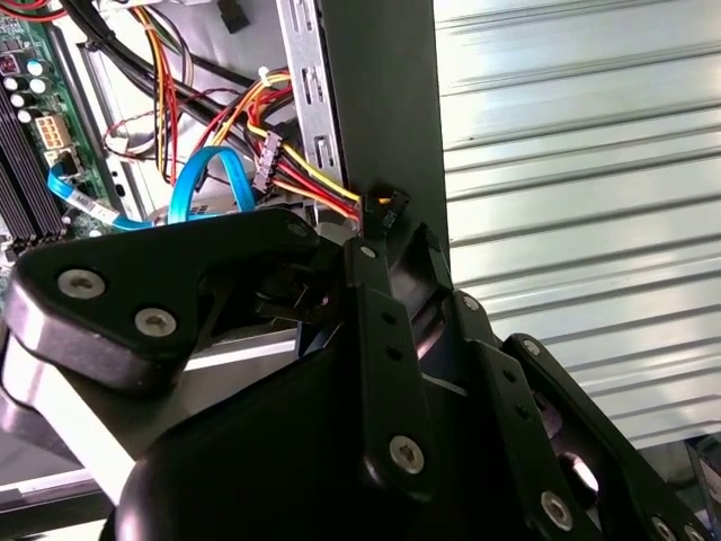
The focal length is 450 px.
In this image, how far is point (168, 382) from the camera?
7.4 cm

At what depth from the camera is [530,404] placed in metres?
0.090

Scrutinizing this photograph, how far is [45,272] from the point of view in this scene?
71 mm

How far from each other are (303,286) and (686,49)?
1.201 feet

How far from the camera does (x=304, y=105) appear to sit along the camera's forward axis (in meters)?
0.150

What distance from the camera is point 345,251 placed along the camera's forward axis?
12.3 centimetres

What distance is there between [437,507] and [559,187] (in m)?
0.341

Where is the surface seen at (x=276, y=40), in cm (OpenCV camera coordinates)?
(-5.3, -14.8, 28.7)

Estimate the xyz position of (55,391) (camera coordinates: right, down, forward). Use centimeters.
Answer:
(-4.9, 2.0, 7.1)

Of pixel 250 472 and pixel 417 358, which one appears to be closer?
pixel 250 472

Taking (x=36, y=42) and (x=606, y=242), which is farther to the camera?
(x=606, y=242)

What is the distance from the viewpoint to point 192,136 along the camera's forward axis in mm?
295

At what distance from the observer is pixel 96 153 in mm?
291

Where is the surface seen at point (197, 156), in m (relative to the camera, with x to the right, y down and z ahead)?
(-0.064, -0.044, 0.175)

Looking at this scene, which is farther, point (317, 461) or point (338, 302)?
point (338, 302)

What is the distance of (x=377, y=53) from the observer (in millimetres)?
142

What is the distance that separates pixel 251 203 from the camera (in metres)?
0.220

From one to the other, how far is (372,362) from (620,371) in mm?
461

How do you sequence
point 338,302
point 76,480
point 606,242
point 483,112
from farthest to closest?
point 606,242 → point 483,112 → point 76,480 → point 338,302

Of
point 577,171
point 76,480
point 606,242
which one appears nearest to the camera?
point 76,480

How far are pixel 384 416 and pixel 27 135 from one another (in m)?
0.310

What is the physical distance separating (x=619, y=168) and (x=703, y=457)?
0.399 metres

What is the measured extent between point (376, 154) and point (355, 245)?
0.046 metres
